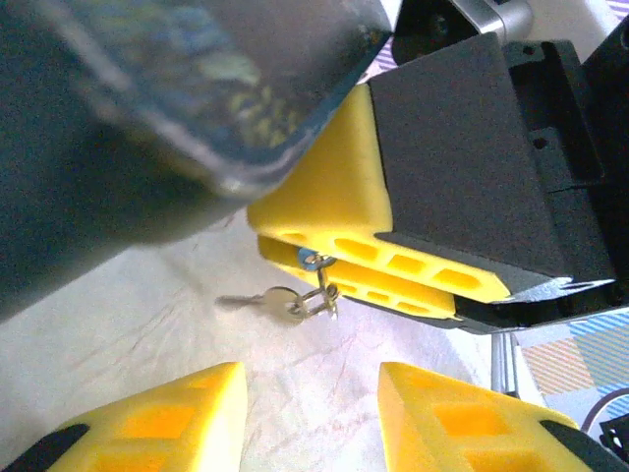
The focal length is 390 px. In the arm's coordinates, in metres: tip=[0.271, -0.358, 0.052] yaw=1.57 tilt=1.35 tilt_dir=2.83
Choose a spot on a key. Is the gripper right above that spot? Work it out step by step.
Key: at (257, 299)
Spot straight below the gripper: (312, 383)
Gap right in the image ≈ 0.012 m, ignoring height (the point only appears left of the landing spot because of the viewpoint)
Gap up in the image ≈ 0.043 m
Image right, in the arm's axes = (cos(yaw), sin(yaw)) = (cos(1.57), sin(1.57)) = (0.001, 1.000)
Image up, in the arm's axes = (-sin(yaw), cos(yaw)) = (-1.000, 0.001)
Move = gap right · image right + gap up · image up = 0.012 · (0.001, 1.000) + 0.043 · (-1.000, 0.001) = (-0.043, 0.012) m
Target = tip + move = (0.271, -0.358) + (-0.043, 0.012) = (0.228, -0.346) m
Distance to move = √((-0.043)² + 0.012²) = 0.045 m
Lined up (within 0.02 m)? 0.045 ≥ 0.02, so no
